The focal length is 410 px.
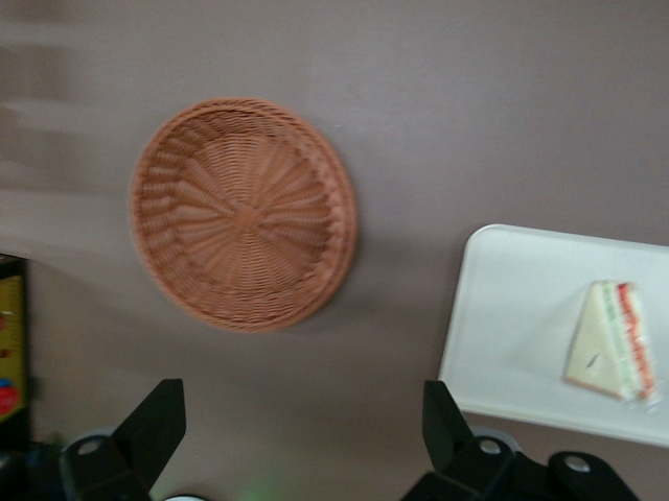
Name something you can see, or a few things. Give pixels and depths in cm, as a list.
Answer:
- cream-white tray (511, 314): 53.7 cm
- round reddish-brown wicker basket (244, 214): 54.0 cm
- sandwich (614, 342): 51.8 cm

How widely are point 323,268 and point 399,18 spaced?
0.315m

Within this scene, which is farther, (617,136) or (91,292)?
(91,292)

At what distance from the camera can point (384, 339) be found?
0.571 meters

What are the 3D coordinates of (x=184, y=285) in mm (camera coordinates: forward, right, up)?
(551, -208, -40)

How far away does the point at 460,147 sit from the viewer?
50.0 centimetres

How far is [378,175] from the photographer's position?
0.520m

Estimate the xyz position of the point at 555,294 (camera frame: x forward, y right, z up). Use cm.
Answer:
(52.4, 28.4, -5.1)

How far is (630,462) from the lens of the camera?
56.4 cm

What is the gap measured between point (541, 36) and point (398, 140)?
196 millimetres

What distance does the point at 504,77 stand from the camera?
0.476m

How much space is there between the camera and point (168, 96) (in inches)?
20.95

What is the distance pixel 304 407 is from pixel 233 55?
501 mm

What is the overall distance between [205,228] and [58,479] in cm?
47.9

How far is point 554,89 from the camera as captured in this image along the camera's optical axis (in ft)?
1.549

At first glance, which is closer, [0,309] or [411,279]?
[411,279]

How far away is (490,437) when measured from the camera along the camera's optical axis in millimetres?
106

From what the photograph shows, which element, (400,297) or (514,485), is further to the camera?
(400,297)
